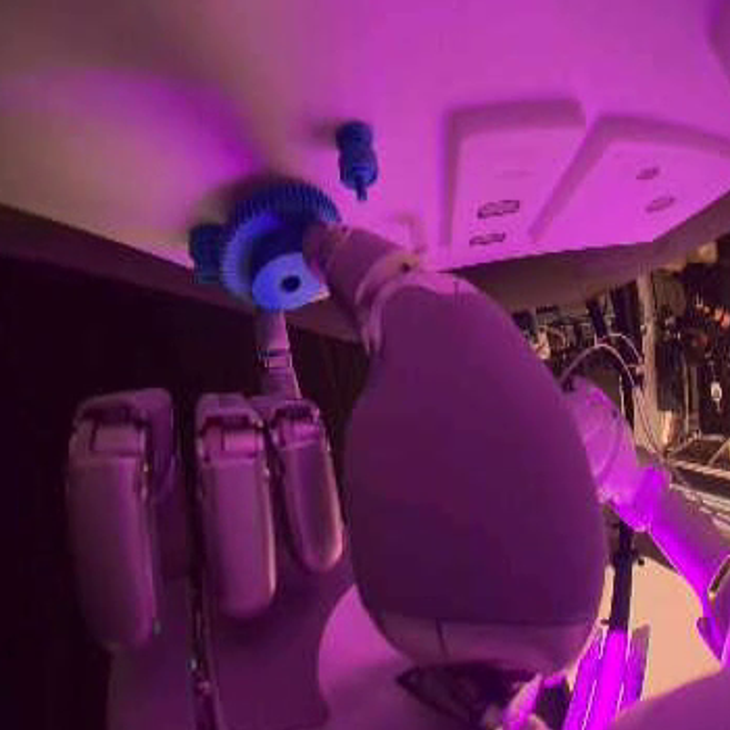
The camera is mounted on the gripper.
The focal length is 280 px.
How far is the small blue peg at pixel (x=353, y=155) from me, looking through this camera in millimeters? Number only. 84
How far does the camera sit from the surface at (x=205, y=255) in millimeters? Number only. 120
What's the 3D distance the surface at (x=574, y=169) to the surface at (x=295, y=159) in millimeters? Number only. 128
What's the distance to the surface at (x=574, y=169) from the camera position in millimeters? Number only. 100
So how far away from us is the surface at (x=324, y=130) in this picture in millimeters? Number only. 84
